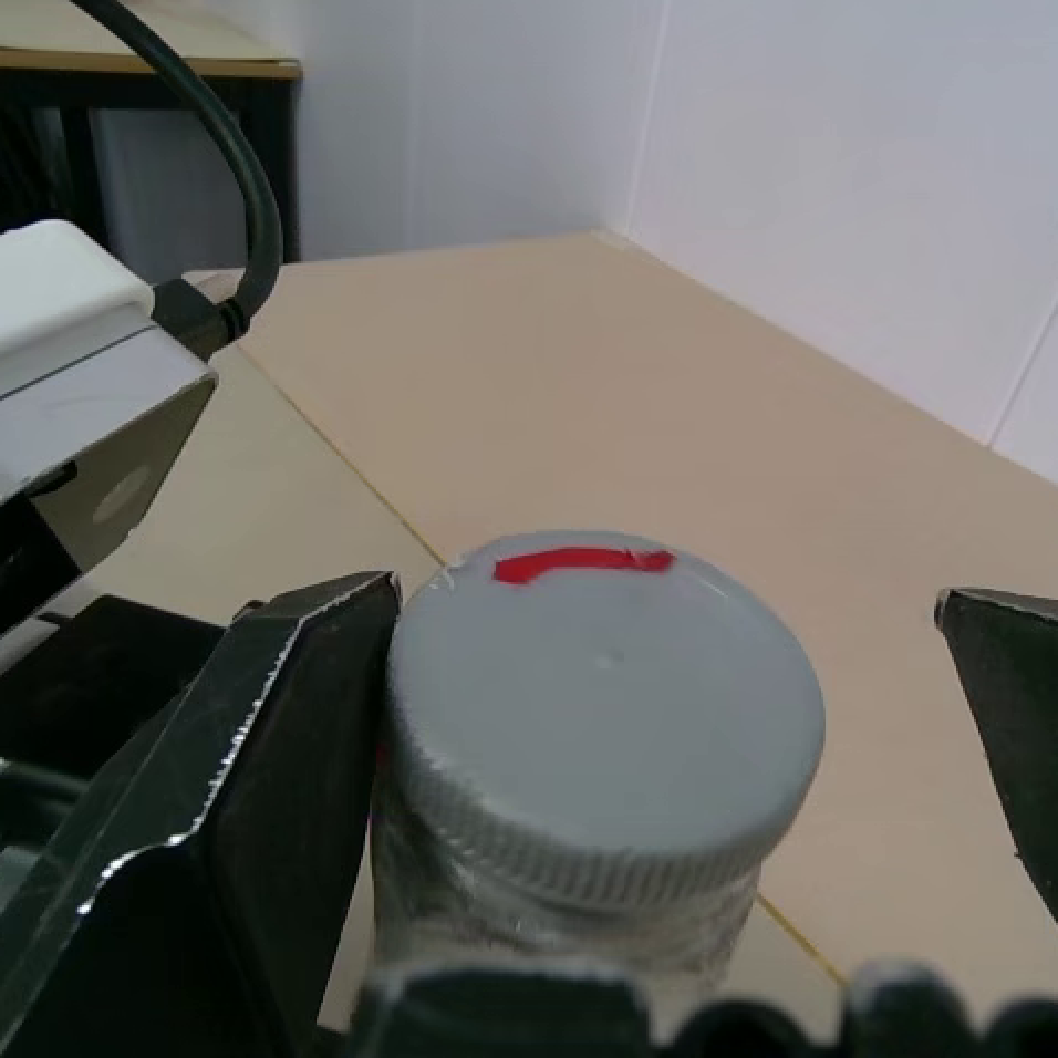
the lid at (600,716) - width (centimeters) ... 4
